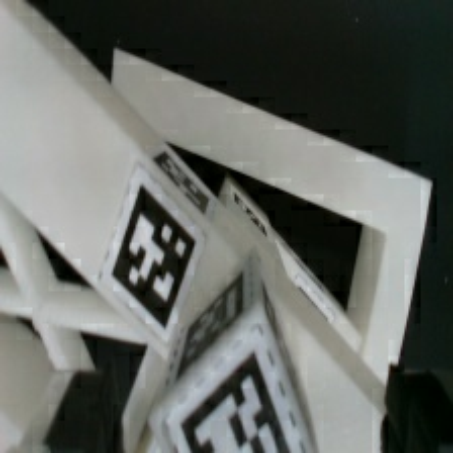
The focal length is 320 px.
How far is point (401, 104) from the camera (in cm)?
19.0
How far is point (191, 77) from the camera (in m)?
0.19
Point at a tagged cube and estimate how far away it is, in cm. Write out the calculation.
Pixel: (229, 389)
Edges: (166, 387), (284, 353)
Size in the image = sqrt((284 - 166)**2 + (387 - 353)**2) = 123 px
Actual size ~ 2.9 cm
Distance from the camera = focal length * actual size / size in the image = 320 * 2.9 / 123 = 7.5 cm
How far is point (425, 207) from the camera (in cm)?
16.9
